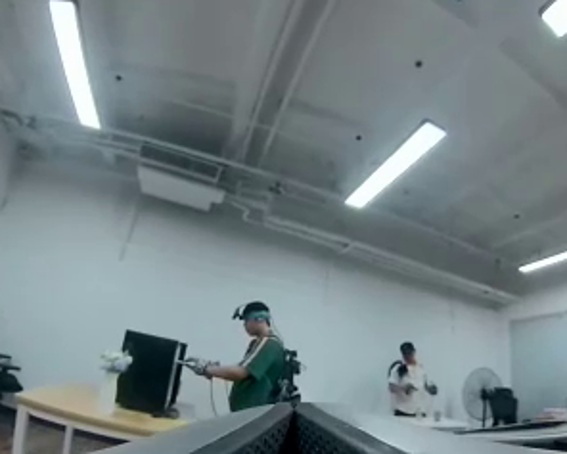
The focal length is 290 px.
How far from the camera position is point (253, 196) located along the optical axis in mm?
3446

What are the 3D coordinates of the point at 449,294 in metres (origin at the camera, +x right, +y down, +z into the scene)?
(2.872, 1.111, 4.504)

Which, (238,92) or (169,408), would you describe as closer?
(169,408)

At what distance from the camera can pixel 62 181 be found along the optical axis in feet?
10.57

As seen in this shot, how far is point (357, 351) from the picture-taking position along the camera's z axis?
3.55 meters

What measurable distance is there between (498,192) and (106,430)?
480.8cm

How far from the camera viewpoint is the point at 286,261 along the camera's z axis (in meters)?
3.79

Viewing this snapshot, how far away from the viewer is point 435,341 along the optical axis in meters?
4.01

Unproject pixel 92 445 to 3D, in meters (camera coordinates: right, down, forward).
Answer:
(-1.896, 2.081, 2.055)

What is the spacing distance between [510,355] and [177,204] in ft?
20.45

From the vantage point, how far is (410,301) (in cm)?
415.4

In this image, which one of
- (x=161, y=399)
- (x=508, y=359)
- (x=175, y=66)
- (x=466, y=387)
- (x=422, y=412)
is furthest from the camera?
(x=508, y=359)

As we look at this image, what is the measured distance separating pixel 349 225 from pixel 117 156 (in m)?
3.32

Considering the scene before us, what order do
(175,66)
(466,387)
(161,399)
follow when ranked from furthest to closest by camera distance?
(466,387) > (175,66) > (161,399)

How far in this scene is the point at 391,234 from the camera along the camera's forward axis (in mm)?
4344

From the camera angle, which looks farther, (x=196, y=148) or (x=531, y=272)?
(x=531, y=272)

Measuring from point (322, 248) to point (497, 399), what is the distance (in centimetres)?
354.2

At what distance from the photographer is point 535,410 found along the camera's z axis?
3.28 metres

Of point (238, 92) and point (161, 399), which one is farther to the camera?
point (238, 92)

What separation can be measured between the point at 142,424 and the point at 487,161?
164.52 inches

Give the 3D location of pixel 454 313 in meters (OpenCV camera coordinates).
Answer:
(2.952, 1.427, 4.385)

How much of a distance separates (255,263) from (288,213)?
82.2 cm

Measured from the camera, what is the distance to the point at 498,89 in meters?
2.27
